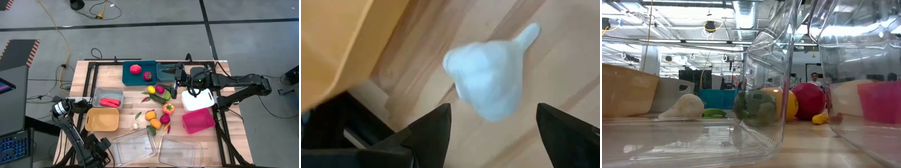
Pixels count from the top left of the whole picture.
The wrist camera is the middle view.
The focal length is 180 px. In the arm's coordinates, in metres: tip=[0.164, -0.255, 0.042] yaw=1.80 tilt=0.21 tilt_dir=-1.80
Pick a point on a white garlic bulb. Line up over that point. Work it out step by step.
White garlic bulb: at (489, 79)
Spot straight below the gripper: (500, 87)
Offset right in the picture ~ -0.003 m
Offset up in the picture ~ 0.020 m
Picture right, in the arm's axes = (cos(yaw), sin(yaw)) = (cos(1.80), sin(1.80)) = (-0.227, 0.974)
Picture up, in the arm's axes = (-sin(yaw), cos(yaw)) = (-0.974, -0.227)
Move = offset right * picture right + offset up * picture up = -0.003 * (-0.227, 0.974) + 0.020 * (-0.974, -0.227) = (-0.019, -0.007) m
New position = tip + move = (0.164, -0.255) + (-0.019, -0.007) = (0.145, -0.262) m
Length of the move = sqrt((-0.019)**2 + (-0.007)**2) = 0.02025 m
Lined up before moving (within 0.02 m)? 0.02025 >= 0.02, so no
